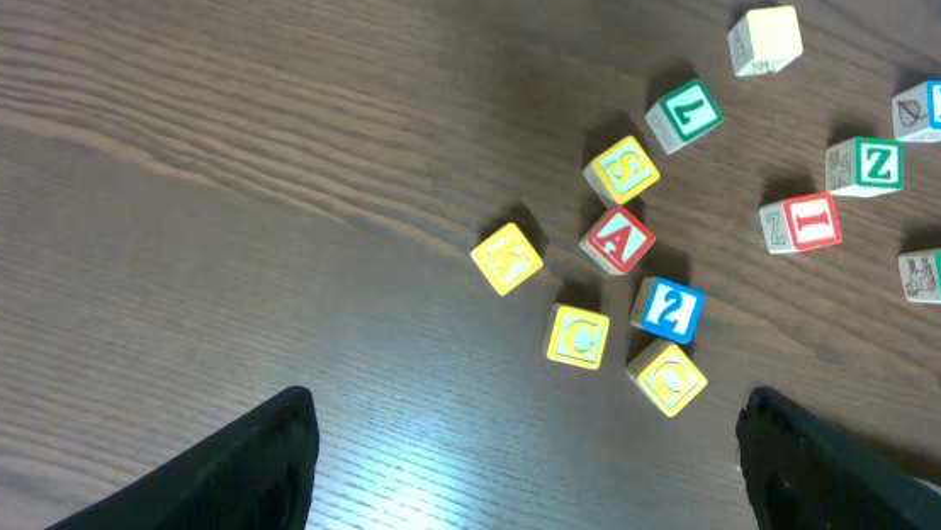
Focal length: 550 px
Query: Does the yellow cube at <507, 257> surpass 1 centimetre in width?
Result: yes
